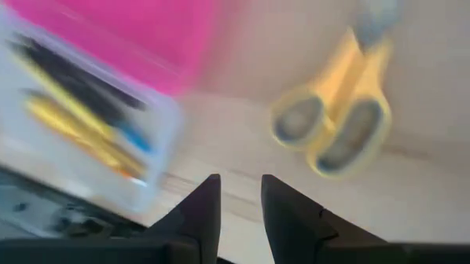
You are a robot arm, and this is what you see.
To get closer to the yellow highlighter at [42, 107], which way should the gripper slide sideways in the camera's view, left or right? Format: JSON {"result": "left"}
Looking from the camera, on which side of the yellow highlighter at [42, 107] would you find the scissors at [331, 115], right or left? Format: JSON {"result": "right"}
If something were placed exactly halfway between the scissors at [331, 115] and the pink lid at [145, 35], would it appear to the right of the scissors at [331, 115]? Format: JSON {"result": "no"}
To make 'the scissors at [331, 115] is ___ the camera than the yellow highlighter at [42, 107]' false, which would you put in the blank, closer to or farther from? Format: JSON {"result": "farther from"}
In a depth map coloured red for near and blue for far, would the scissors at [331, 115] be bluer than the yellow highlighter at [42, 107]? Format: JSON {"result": "no"}
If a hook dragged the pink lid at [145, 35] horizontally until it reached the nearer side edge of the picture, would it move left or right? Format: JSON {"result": "left"}
